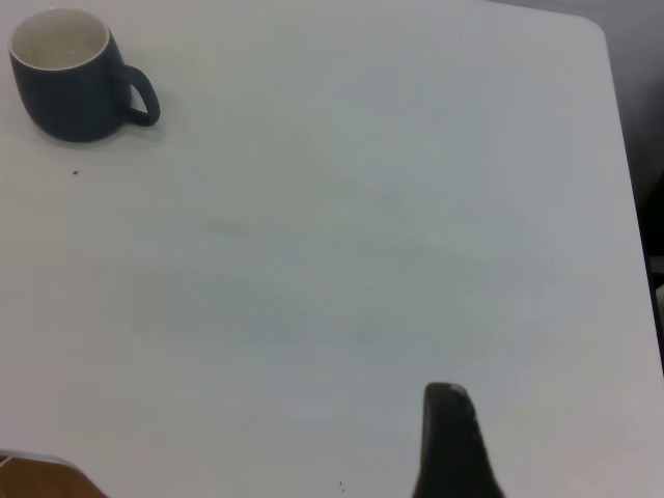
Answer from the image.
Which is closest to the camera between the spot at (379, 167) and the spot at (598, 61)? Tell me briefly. Looks like the spot at (379, 167).
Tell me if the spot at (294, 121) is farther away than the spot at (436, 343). Yes.
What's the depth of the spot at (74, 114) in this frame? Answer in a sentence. I'd estimate 552 mm.
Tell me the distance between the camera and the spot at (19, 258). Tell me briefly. Maybe 521 mm.
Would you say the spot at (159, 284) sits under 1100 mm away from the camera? Yes.
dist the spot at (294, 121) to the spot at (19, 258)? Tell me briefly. ~275 mm
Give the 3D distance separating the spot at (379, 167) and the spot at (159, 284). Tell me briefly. approx 230 mm
